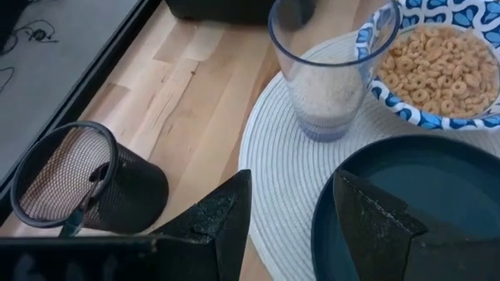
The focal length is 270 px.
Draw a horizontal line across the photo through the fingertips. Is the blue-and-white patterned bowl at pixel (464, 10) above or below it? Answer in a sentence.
In the photo, the blue-and-white patterned bowl at pixel (464, 10) is above the fingertips.
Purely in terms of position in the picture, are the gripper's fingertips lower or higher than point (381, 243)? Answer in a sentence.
In the picture, the gripper's fingertips appear higher than point (381, 243).
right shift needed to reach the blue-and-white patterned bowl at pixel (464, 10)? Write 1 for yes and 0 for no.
1
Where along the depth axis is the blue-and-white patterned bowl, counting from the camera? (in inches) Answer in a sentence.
The blue-and-white patterned bowl has a depth from the camera of 12.0 in.
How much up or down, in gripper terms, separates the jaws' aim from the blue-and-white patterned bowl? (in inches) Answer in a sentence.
In the gripper frame, the vertical correction needed to align with the blue-and-white patterned bowl is 3.3 in up.
